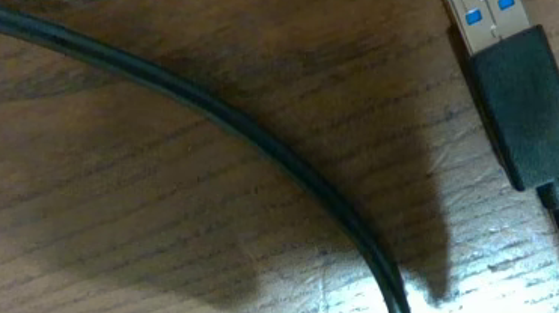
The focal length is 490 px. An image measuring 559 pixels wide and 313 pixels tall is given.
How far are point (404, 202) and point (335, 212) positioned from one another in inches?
0.57

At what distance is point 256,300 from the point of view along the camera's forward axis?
108 mm

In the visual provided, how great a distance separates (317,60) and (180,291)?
5.7 cm

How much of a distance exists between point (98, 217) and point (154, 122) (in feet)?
0.079

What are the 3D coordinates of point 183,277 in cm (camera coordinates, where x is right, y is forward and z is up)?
(-2.0, 10.8, -2.6)

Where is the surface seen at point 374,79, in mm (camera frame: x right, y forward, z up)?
(18, 92, 15)

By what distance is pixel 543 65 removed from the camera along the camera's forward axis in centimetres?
8.1

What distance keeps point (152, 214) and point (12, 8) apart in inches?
1.77

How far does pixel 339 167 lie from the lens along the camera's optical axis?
0.097m

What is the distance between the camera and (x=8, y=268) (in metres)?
0.113

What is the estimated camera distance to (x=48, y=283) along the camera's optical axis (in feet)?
0.369

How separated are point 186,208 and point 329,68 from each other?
41 millimetres

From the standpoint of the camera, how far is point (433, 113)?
9.2 centimetres

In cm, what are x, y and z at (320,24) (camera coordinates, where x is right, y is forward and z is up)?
(0.8, 9.1, 2.4)

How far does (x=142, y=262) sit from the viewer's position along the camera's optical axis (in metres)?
0.108

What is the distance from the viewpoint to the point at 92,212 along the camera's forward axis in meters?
0.107

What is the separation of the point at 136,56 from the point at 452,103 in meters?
0.060

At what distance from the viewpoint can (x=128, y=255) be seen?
108 mm
